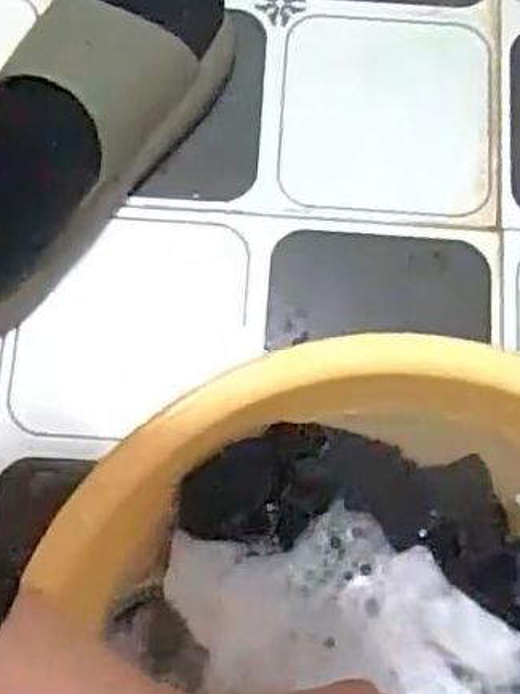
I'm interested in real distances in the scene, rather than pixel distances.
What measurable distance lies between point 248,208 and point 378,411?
0.563 feet

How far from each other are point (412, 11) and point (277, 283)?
0.20m

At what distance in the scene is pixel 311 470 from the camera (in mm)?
471

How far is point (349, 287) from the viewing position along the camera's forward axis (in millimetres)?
583

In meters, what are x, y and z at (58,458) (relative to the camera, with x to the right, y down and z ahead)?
(-0.117, 0.063, 0.554)

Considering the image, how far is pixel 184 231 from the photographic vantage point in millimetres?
575

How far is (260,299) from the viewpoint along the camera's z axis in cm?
58.1

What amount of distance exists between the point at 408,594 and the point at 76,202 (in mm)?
278

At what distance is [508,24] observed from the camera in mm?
602

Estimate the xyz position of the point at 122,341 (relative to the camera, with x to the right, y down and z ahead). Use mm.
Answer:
(-83, -4, 569)

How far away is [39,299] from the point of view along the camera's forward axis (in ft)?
1.83

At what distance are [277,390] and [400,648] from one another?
0.13m

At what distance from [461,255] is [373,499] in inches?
7.13

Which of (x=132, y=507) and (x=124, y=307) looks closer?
(x=132, y=507)

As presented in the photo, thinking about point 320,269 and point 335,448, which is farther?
point 320,269

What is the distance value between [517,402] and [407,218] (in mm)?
178

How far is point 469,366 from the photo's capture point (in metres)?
0.43

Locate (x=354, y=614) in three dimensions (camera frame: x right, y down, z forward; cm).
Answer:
(4.5, 12.6, 46.2)

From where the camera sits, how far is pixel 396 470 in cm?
48.0

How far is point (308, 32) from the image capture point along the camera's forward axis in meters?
0.59

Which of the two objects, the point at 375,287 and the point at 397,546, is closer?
the point at 397,546
